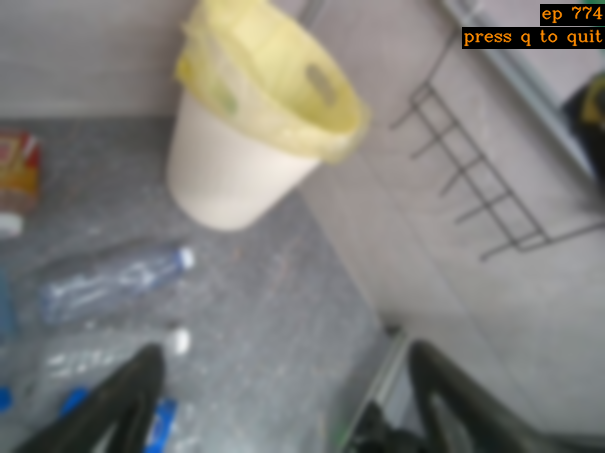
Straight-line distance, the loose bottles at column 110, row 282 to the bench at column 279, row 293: 29.7 centimetres.
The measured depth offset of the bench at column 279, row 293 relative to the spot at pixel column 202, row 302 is 10.2 centimetres.
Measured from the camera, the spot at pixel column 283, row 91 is 50.5 centimetres away.
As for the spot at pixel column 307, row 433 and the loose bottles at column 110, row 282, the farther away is the spot at pixel column 307, row 433.
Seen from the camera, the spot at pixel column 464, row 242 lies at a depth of 55.9 centimetres.
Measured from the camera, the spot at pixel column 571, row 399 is 53.5 centimetres away.
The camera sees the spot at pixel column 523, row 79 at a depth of 41.1 centimetres.
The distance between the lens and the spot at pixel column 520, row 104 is 44.0 centimetres.
